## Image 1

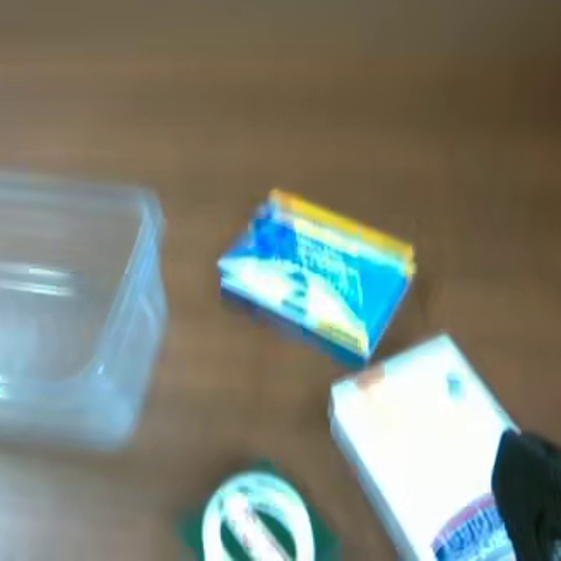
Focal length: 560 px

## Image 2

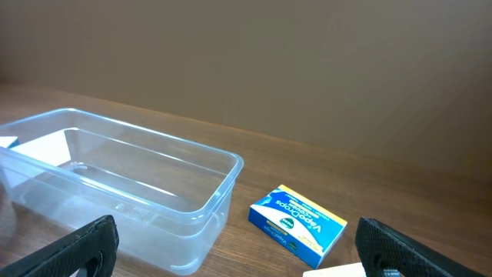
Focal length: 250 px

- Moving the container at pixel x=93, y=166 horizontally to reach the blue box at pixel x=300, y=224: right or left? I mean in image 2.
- Right.
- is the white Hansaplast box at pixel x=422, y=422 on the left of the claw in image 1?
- No.
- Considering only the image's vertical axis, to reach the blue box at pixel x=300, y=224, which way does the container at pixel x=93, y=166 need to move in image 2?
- Down.
